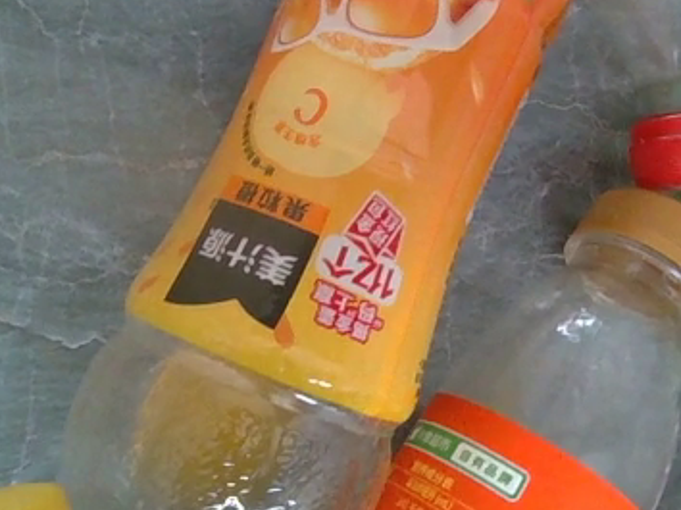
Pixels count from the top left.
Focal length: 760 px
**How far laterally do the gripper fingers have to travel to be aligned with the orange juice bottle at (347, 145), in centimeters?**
1.8cm left

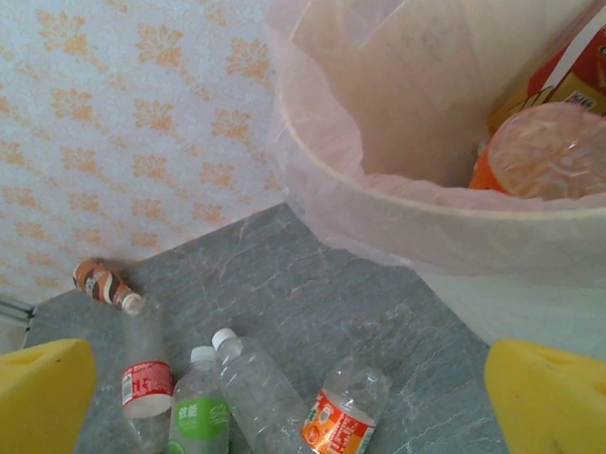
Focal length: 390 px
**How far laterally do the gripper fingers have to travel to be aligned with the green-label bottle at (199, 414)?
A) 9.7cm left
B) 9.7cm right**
A

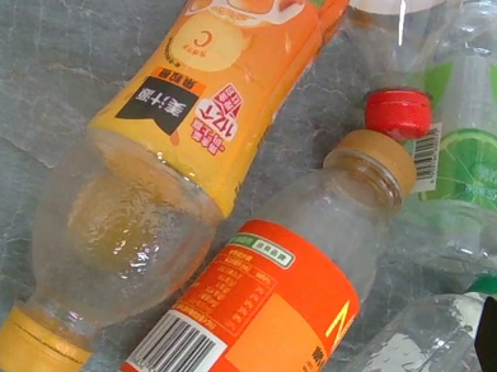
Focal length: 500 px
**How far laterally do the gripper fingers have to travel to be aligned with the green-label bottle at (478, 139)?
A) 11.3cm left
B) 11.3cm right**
B

